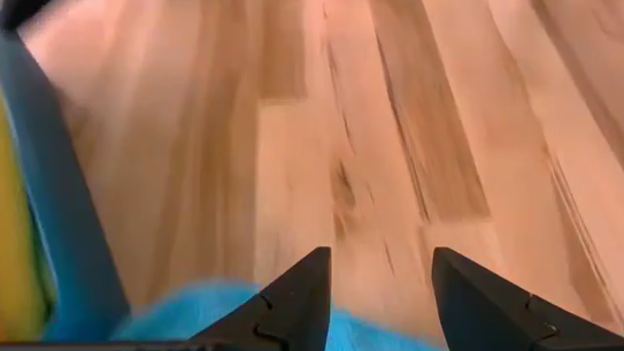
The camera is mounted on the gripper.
Question: Once the photo is flipped left to right, which side of the frame holds the blue plastic bin near x=92, y=307, left or right?
A) left
B) right
Answer: B

Question: To move the blue plastic bin near x=92, y=307 farther from the frame's centre, would a right or left pan of the camera help?
A) left
B) right
Answer: B

